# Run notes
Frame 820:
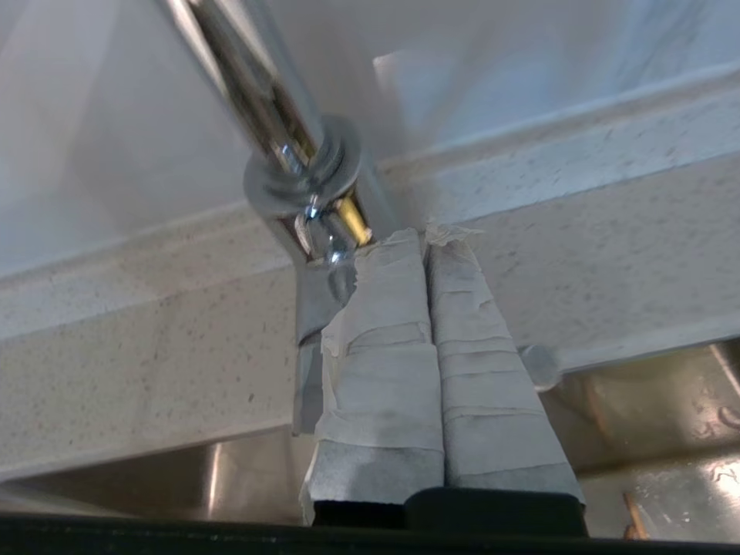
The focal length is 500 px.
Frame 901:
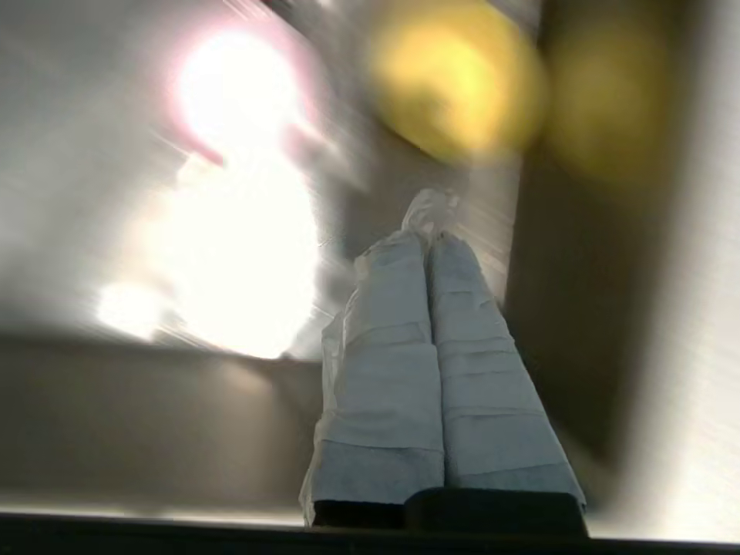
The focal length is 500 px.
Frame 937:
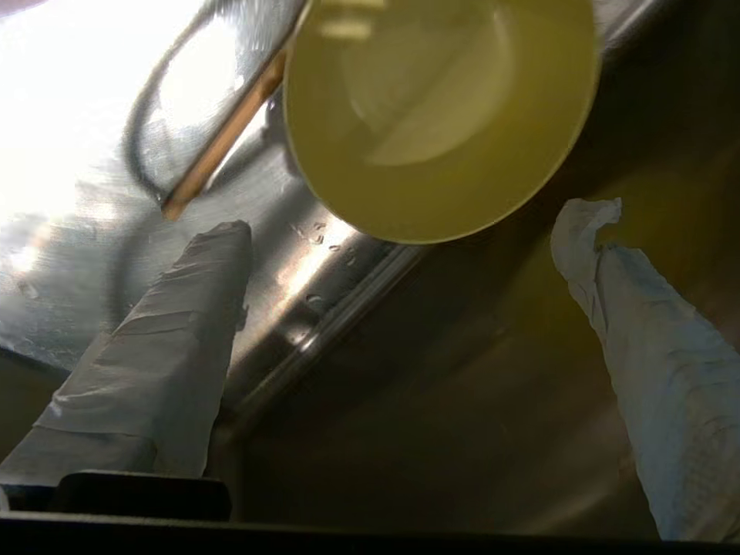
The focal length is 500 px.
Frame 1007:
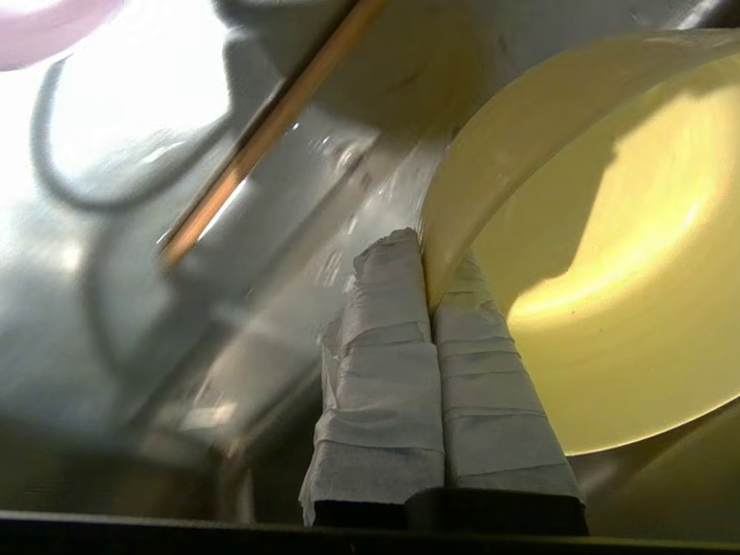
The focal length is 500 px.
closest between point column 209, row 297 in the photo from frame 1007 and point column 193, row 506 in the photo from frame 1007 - point column 209, row 297 in the photo from frame 1007
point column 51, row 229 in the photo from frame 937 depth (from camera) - 228 mm
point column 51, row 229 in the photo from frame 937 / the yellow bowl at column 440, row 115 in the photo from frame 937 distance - 186 mm
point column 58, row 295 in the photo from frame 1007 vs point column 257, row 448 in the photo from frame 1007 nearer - point column 58, row 295 in the photo from frame 1007
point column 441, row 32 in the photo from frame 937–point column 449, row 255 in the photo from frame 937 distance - 102 mm
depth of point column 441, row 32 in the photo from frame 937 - 206 mm
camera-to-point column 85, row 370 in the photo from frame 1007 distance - 238 mm
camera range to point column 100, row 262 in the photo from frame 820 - 293 mm
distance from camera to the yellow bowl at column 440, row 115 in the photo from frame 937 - 224 mm
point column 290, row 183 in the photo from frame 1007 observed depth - 216 mm
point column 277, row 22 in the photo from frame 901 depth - 382 mm
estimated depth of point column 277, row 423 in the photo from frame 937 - 293 mm
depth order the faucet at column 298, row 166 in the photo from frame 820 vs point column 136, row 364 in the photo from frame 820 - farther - point column 136, row 364 in the photo from frame 820
